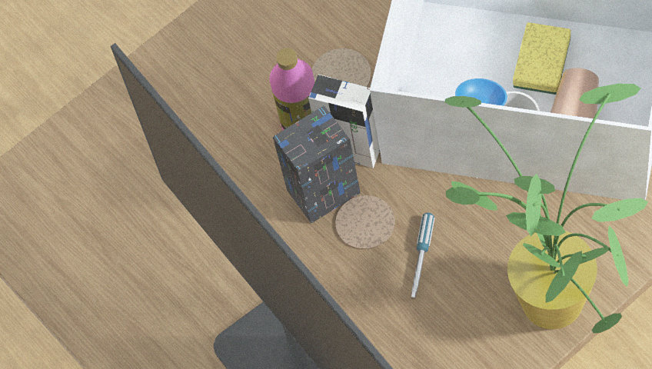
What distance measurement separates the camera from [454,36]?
3.015 metres

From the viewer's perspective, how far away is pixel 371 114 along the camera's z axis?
2827 mm

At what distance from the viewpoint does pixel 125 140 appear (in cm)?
299.4

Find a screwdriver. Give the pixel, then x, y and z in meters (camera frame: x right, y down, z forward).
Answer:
[422,248], at (0.142, 0.095, 2.834)

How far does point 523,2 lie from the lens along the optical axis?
298.8 centimetres

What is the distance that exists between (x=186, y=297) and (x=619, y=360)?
91.1 centimetres

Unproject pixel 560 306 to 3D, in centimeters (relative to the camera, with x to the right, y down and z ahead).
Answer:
(32.6, 16.9, 266.4)

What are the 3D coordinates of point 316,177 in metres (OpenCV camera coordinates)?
(-0.014, -0.009, 2.789)

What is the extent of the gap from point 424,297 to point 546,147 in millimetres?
284

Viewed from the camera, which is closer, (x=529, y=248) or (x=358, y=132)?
(x=529, y=248)

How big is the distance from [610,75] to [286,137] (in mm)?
536

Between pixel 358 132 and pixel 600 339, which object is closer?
pixel 358 132

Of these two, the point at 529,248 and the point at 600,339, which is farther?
the point at 600,339

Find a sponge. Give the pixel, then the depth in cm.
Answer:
(541, 58), 295.1 cm

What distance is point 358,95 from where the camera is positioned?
2.786 meters

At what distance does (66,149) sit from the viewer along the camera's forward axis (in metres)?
2.998

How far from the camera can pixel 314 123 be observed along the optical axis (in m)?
2.775

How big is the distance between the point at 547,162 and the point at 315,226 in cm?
36.2

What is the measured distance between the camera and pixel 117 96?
303.3 centimetres
